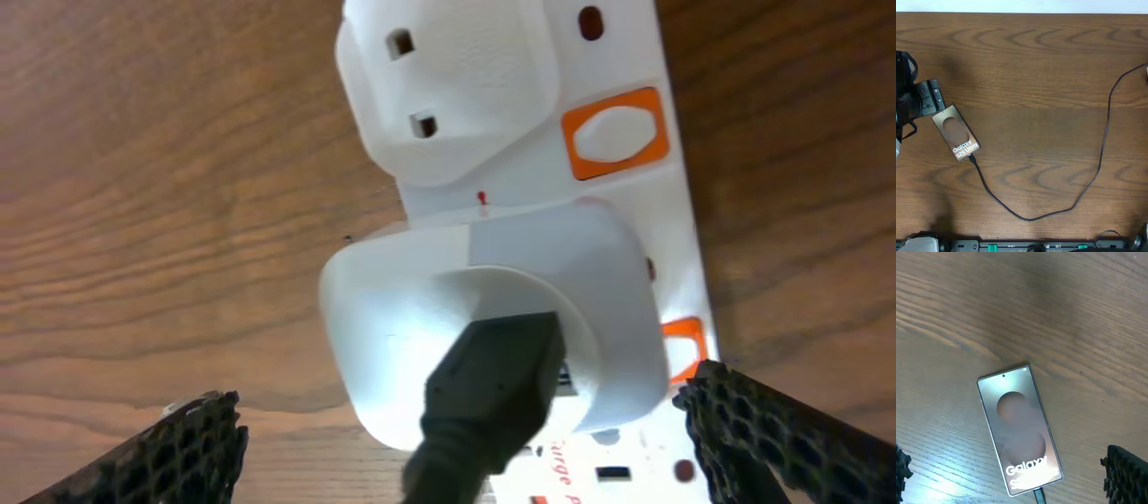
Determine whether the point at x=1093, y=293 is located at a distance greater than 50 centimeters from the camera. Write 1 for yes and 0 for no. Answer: 0
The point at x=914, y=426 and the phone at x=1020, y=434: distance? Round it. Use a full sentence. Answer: The actual distance between the point at x=914, y=426 and the phone at x=1020, y=434 is close to 14 centimeters.
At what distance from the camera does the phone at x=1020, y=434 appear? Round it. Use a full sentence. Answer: The depth at the phone at x=1020, y=434 is 31 centimeters.
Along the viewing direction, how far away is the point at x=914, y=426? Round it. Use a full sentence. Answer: From where the picture was taken, the point at x=914, y=426 is about 30 centimeters away.
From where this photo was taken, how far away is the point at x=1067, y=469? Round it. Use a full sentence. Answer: In camera coordinates, the point at x=1067, y=469 has a depth of 32 centimeters.
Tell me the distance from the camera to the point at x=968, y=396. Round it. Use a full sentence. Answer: Looking through the camera, the point at x=968, y=396 is about 31 centimeters away.
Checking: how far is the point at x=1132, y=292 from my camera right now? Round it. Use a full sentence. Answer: The distance from the camera to the point at x=1132, y=292 is 37 centimeters.
